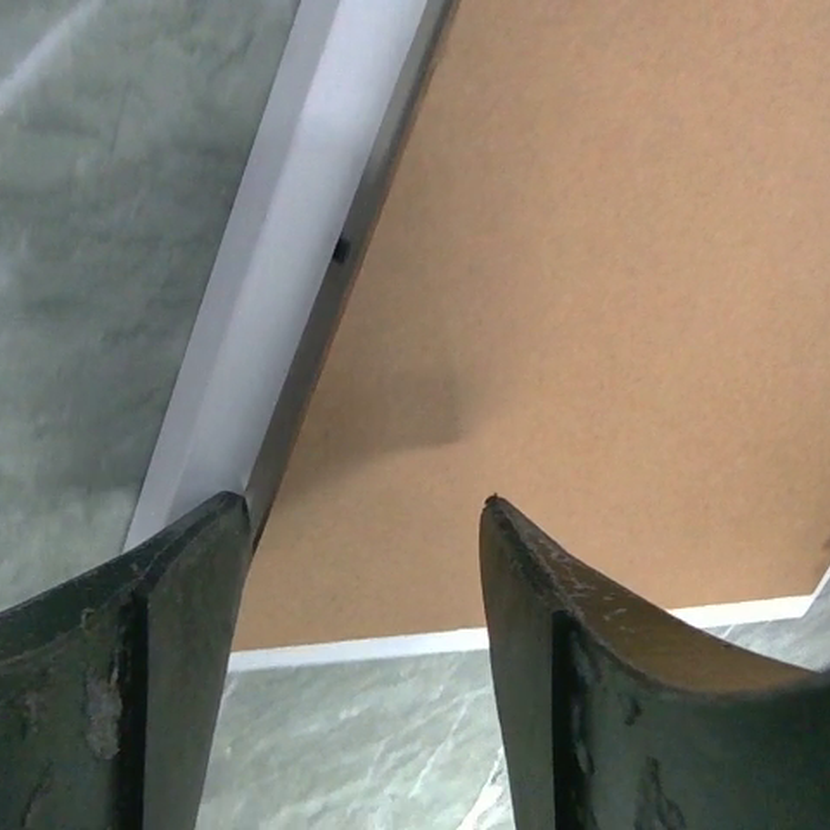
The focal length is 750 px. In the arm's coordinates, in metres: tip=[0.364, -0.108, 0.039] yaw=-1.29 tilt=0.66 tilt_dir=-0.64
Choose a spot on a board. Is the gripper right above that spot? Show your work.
Board: at (694, 260)
Spot straight below the gripper: (304, 450)
Error right in the picture ≈ 0.116 m
Error up in the picture ≈ 0.028 m
Picture right, in the arm's axes = (cos(yaw), sin(yaw)) = (cos(-1.29), sin(-1.29)) = (0.277, -0.961)
Picture up, in the arm's axes = (-sin(yaw), cos(yaw)) = (0.961, 0.277)
Move = error right · picture right + error up · picture up = 0.116 · (0.277, -0.961) + 0.028 · (0.961, 0.277) = (0.059, -0.104) m
New position = tip + move = (0.364, -0.108) + (0.059, -0.104) = (0.423, -0.212) m
Distance to move = √(0.059² + (-0.104)²) = 0.120 m
Lined up (within 0.02 m)? 0.120 ≥ 0.02, so no
